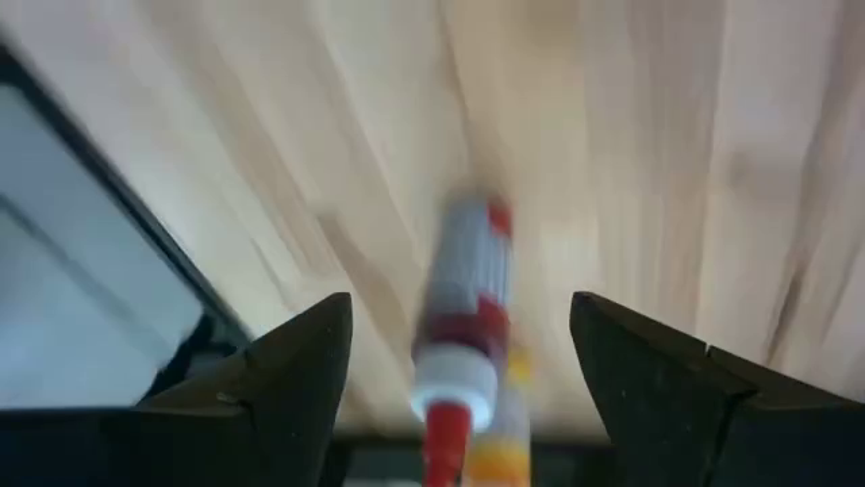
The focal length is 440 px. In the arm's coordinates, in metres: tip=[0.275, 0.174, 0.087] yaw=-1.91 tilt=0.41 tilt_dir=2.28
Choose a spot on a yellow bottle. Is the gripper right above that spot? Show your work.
Yellow bottle: pixel (496, 467)
Spot straight below the gripper: (505, 144)
Gap right in the image ~ 0.018 m (as if seen from straight overhead; perspective puts the point's pixel left of the landing spot)
Gap up in the image ~ -0.141 m
Image right, in the arm's axes = (cos(yaw), sin(yaw)) = (cos(-1.91), sin(-1.91)) = (-0.333, -0.943)
Image up, in the arm's axes = (-sin(yaw), cos(yaw)) = (0.943, -0.333)
Move = gap right * image right + gap up * image up = 0.018 * (-0.333, -0.943) + (-0.141) * (0.943, -0.333) = (-0.139, 0.030) m
Target = tip + move = (0.275, 0.174) + (-0.139, 0.030) = (0.136, 0.204) m
Distance to move = sqrt((-0.139)**2 + 0.030**2) = 0.142 m
Lined up (within 0.02 m)? 0.142 >= 0.02, so no
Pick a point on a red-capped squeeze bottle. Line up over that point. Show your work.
Red-capped squeeze bottle: pixel (461, 340)
Spot straight below the gripper: (505, 144)
Gap right in the image ~ -0.004 m
Gap up in the image ~ -0.028 m
Image right, in the arm's axes = (cos(yaw), sin(yaw)) = (cos(-1.91), sin(-1.91)) = (-0.333, -0.943)
Image up, in the arm's axes = (-sin(yaw), cos(yaw)) = (0.943, -0.333)
Move = gap right * image right + gap up * image up = -0.004 * (-0.333, -0.943) + (-0.028) * (0.943, -0.333) = (-0.025, 0.013) m
Target = tip + move = (0.275, 0.174) + (-0.025, 0.013) = (0.250, 0.187) m
Distance to move = sqrt((-0.025)**2 + 0.013**2) = 0.028 m
Lined up already (within 0.02 m)? 0.028 >= 0.02, so no
